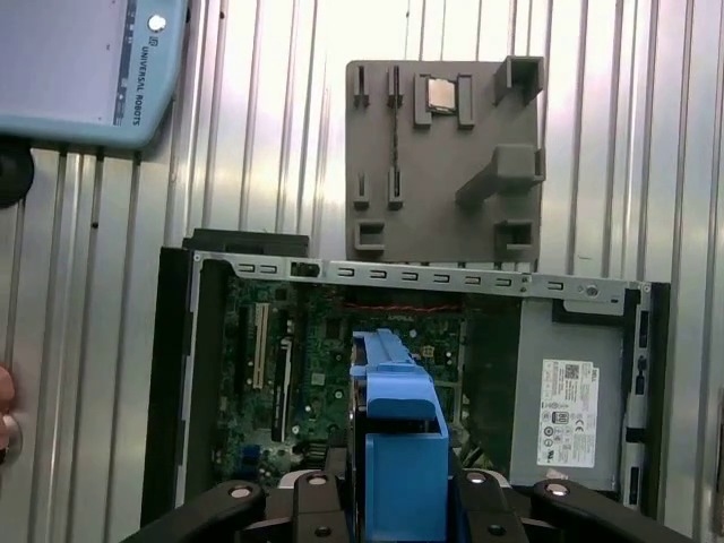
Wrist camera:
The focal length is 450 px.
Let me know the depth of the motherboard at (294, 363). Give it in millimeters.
406 millimeters
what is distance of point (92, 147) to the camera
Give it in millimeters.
485 millimeters
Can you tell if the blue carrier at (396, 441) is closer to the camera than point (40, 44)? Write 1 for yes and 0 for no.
1
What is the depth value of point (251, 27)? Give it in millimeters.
492 millimeters
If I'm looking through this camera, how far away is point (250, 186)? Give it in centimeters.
48.7 centimeters
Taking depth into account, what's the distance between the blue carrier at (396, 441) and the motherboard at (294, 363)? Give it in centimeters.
30.1 centimeters
